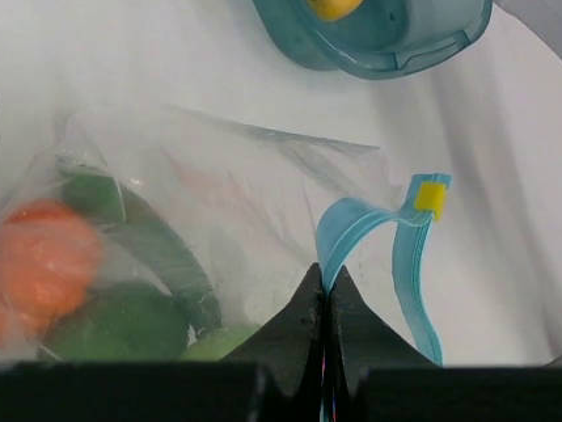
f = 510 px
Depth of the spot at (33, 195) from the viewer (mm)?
about 328 mm
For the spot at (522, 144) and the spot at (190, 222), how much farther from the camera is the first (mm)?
about 213 mm
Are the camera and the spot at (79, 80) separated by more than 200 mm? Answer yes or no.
yes
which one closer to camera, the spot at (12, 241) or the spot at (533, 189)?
the spot at (12, 241)
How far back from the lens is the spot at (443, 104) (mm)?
about 535 mm
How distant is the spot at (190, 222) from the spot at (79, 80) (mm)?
about 122 mm
